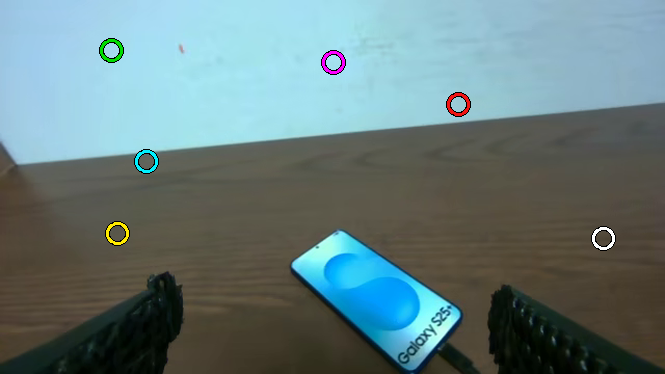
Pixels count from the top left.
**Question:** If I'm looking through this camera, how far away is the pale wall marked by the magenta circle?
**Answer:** 535 mm

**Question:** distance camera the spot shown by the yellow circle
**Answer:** 415 mm

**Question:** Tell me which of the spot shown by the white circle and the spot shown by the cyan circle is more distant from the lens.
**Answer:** the spot shown by the cyan circle

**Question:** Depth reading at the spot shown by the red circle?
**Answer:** 587 mm

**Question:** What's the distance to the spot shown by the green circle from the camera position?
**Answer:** 505 mm

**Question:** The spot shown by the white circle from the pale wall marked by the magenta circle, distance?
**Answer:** 422 mm

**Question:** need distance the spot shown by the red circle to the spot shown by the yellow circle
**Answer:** 553 mm

